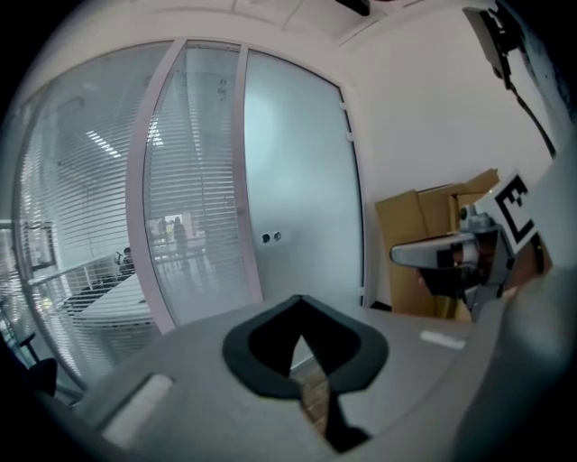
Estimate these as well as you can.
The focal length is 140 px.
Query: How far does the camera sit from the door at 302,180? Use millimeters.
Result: 714 millimeters
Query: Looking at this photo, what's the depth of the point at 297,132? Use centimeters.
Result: 69.0 centimeters
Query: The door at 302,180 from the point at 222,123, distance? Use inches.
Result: 19.0 inches
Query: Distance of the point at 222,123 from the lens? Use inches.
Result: 18.6 inches
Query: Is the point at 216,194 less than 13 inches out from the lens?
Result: No
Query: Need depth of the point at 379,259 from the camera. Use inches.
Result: 41.6 inches
